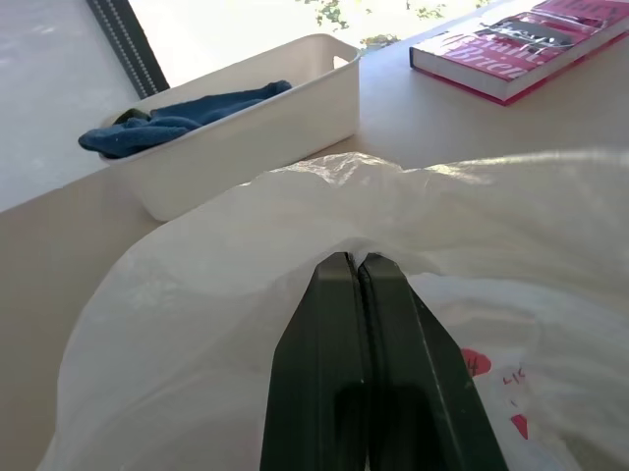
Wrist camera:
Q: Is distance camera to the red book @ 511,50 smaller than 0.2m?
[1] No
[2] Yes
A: [1]
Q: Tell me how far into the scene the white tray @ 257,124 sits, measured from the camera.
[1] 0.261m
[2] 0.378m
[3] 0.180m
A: [2]
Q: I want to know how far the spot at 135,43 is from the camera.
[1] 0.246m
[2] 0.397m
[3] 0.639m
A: [3]
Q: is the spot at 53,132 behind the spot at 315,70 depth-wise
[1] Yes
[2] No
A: [1]
